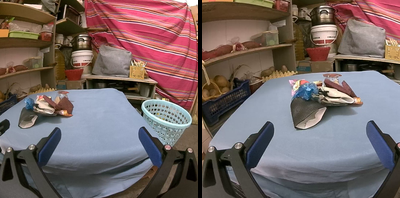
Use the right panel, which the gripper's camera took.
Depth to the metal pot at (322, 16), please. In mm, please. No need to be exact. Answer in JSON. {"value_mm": 928}
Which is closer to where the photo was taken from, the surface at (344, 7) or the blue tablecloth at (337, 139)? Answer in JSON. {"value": "blue tablecloth at (337, 139)"}
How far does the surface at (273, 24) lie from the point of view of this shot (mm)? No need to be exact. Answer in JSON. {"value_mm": 900}
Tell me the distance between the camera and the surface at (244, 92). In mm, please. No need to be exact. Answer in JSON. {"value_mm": 613}
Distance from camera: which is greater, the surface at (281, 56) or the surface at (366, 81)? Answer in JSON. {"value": "surface at (281, 56)"}
